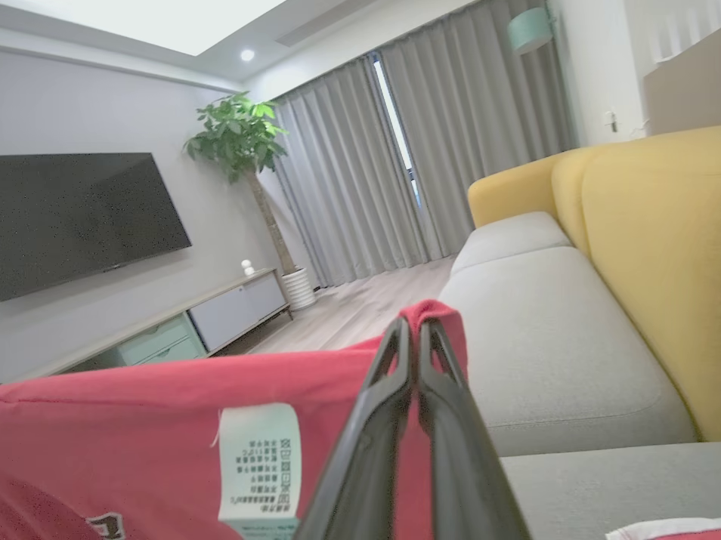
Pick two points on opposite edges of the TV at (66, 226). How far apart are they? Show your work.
Actual size ≈ 72.4 cm
Opposite edges: (45, 155), (81, 277)
Apparent size = √((81 − 45)² + (277 − 155)²) = 127 px
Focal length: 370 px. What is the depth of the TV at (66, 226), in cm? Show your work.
Distance = focal length × actual size / apparent size = 370 × 72.4 / 127 = 210.9 cm
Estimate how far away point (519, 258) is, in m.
1.435
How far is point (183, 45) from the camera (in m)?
2.762
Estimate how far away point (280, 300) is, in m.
3.146
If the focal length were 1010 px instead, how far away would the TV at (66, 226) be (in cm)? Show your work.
Distance = focal length × actual size / apparent size = 1010 × 72.4 / 127 = 575.8 cm
